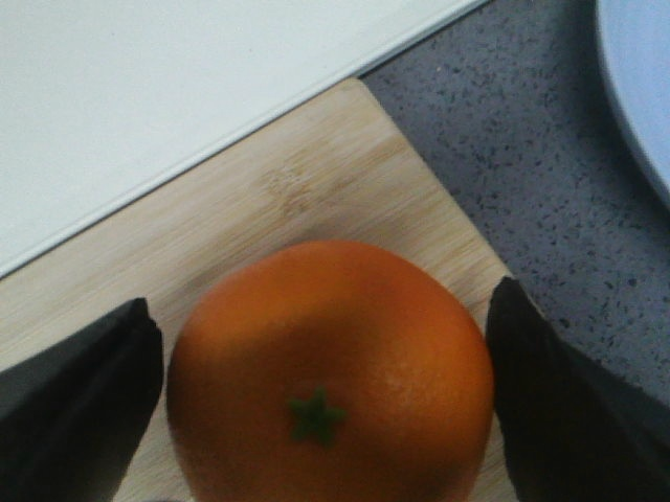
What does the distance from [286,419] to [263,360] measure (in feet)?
0.036

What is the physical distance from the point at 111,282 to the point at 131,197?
0.099 ft

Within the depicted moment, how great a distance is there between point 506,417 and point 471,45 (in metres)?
0.146

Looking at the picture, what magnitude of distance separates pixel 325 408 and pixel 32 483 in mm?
43

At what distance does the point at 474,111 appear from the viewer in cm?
19.0

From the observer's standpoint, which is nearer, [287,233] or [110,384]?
[110,384]

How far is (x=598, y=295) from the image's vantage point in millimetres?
169

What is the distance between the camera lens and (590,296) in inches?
6.65

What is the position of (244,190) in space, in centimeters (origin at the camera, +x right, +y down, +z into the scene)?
(-3.2, -1.3, 17.7)

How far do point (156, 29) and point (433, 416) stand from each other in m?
0.187

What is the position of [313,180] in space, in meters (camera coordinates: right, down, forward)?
(-0.008, -0.016, 0.176)

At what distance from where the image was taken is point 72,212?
0.586 feet

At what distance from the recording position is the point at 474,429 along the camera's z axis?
93 mm

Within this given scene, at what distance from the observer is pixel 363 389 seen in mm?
88

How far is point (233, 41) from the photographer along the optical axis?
0.204 metres

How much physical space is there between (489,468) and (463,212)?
7.5 cm

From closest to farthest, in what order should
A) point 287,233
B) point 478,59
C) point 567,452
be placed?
point 567,452 < point 287,233 < point 478,59

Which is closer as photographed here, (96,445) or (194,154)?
(96,445)

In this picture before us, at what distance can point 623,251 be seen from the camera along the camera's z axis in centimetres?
17.3

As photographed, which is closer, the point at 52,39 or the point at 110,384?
the point at 110,384

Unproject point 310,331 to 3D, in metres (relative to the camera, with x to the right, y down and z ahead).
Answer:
(-0.005, 0.019, 0.093)

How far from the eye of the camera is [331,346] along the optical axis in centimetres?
9.1

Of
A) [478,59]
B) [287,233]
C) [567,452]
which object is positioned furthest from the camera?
[478,59]
